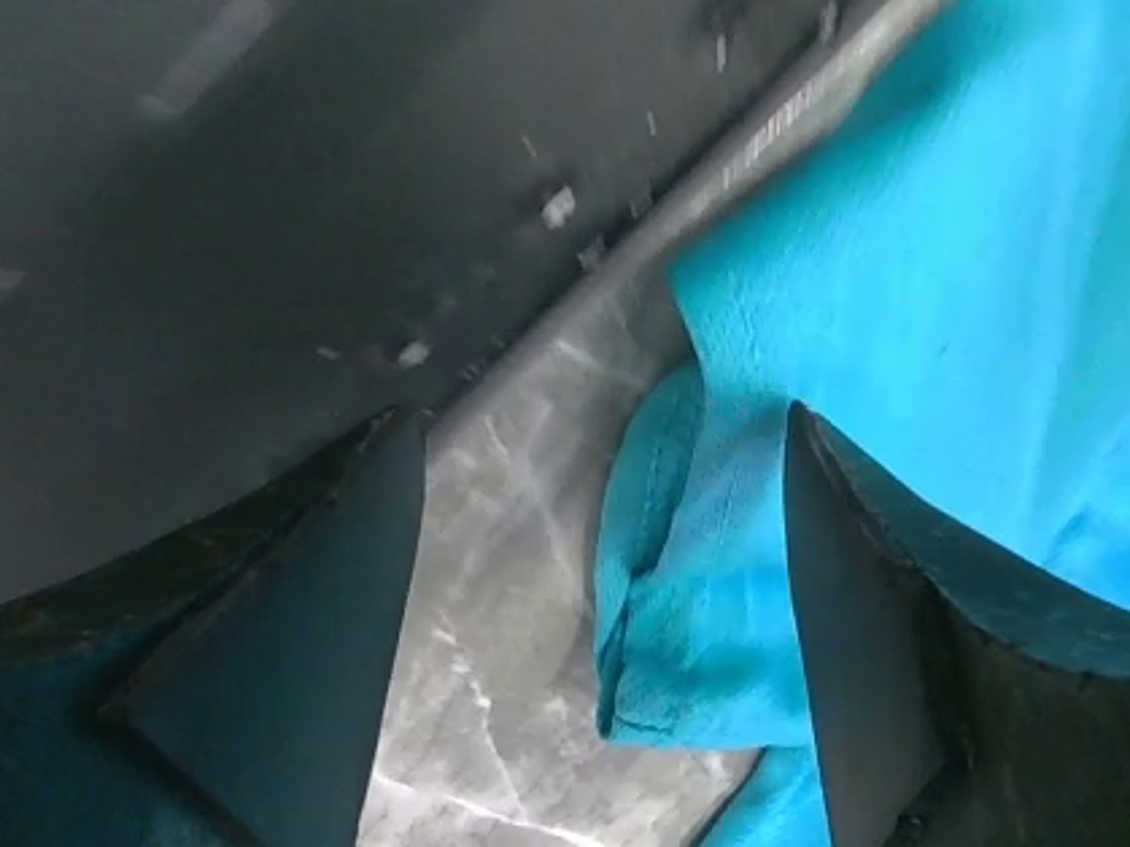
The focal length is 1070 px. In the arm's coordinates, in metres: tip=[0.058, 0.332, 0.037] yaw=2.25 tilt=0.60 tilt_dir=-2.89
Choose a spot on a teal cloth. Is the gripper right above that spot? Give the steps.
Teal cloth: at (1120, 268)
Where the gripper would land: (559, 359)
Offset right in the picture ≈ 0.104 m
Offset up in the picture ≈ 0.008 m
Picture right, in the arm's axes = (cos(yaw), sin(yaw)) = (cos(2.25), sin(2.25)) = (-0.628, 0.778)
Picture up, in the arm's axes = (-sin(yaw), cos(yaw)) = (-0.778, -0.628)
Move = offset right × picture right + offset up × picture up = 0.104 × (-0.628, 0.778) + 0.008 × (-0.778, -0.628) = (-0.072, 0.076) m
Target = tip + move = (0.058, 0.332) + (-0.072, 0.076) = (-0.014, 0.408) m
Distance to move = √((-0.072)² + 0.076²) = 0.105 m
Lined up (within 0.02 m)? 0.105 ≥ 0.02, so no
